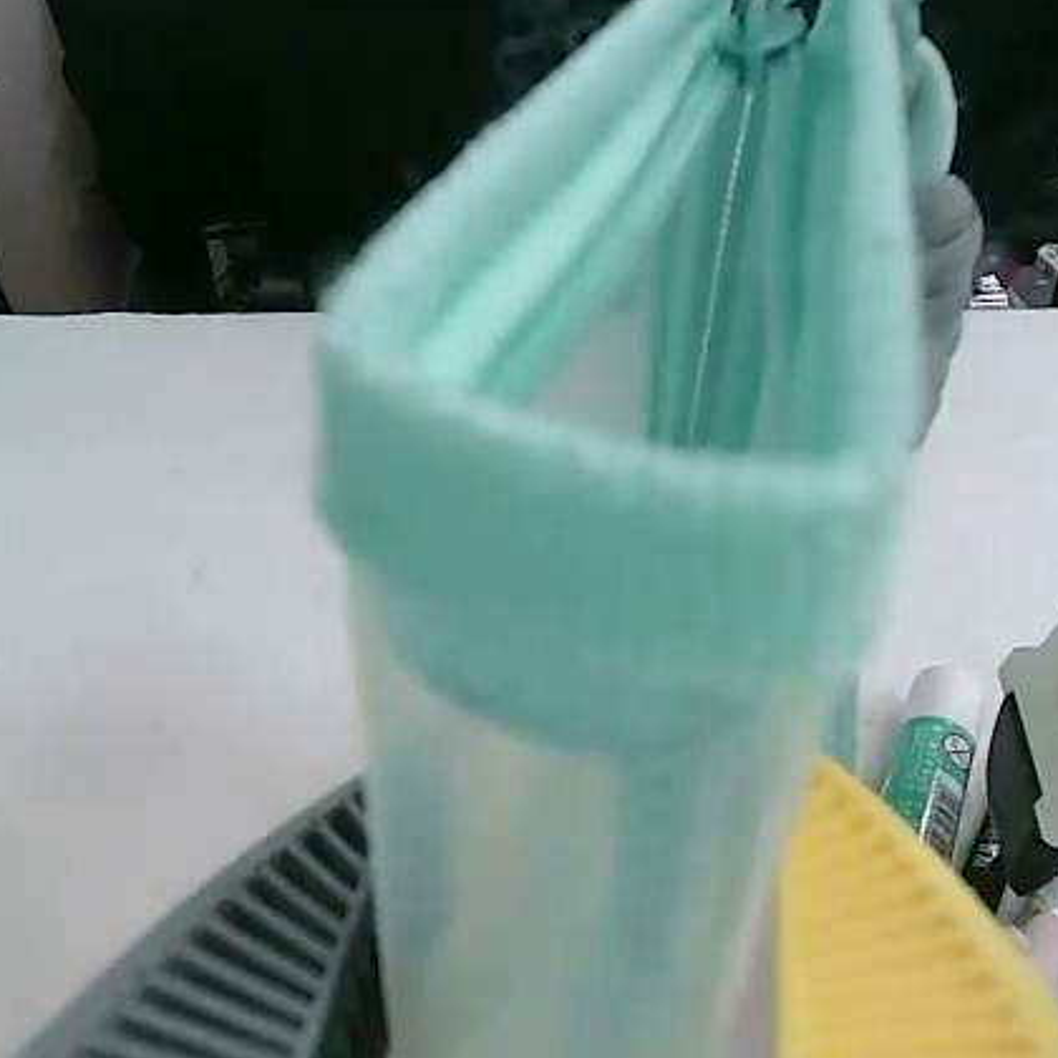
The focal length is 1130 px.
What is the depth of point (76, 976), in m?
0.257
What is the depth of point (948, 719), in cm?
29.2
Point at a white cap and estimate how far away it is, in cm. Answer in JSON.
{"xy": [948, 691], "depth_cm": 30.1}
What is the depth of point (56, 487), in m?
0.387
